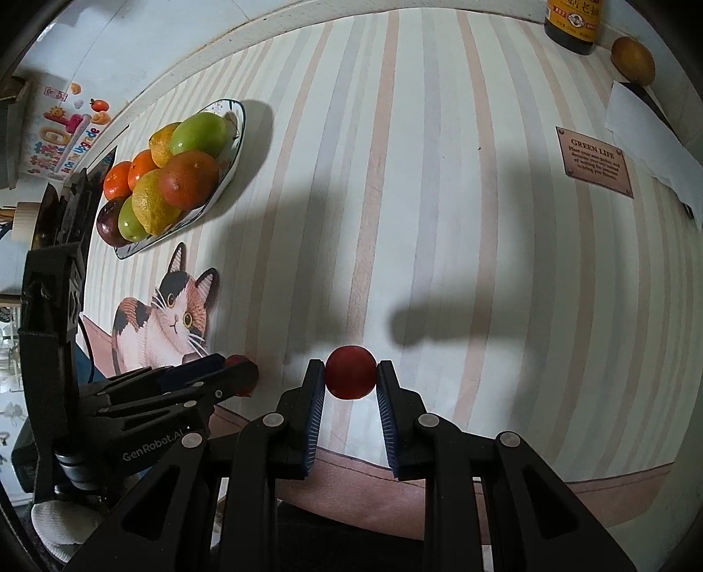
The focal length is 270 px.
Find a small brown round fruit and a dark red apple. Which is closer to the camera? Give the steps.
Small brown round fruit: pixel (189, 175), depth ≈ 17.3 cm
Dark red apple: pixel (350, 368), depth ≈ 11.9 cm
Compare the depths: 11.9 < 17.3
Closer: dark red apple
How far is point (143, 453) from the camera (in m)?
0.07
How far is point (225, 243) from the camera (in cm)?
22.6
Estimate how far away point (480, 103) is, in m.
0.16
